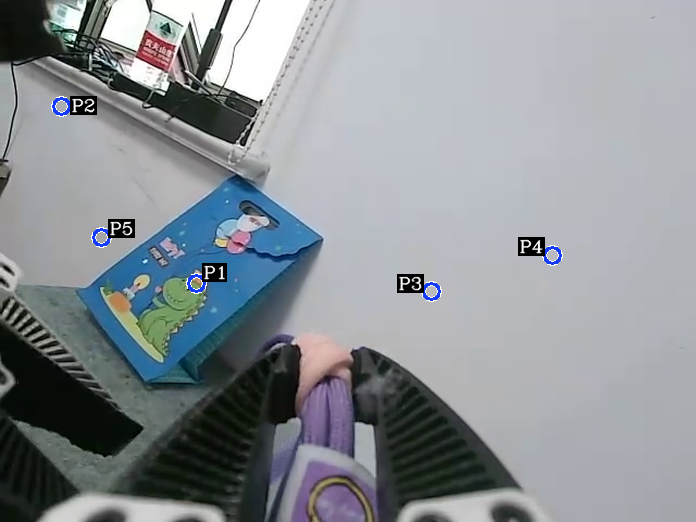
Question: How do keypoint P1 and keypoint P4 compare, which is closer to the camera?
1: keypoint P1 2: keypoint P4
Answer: 2

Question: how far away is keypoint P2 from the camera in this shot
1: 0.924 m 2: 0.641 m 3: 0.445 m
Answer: 1

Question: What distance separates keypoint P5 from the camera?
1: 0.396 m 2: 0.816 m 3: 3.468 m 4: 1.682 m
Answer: 2

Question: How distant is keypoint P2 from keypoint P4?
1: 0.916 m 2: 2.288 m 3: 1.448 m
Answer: 1

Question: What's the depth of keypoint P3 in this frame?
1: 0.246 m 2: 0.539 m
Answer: 2

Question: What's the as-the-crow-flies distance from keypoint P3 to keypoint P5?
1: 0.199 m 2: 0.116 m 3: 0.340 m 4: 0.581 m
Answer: 4

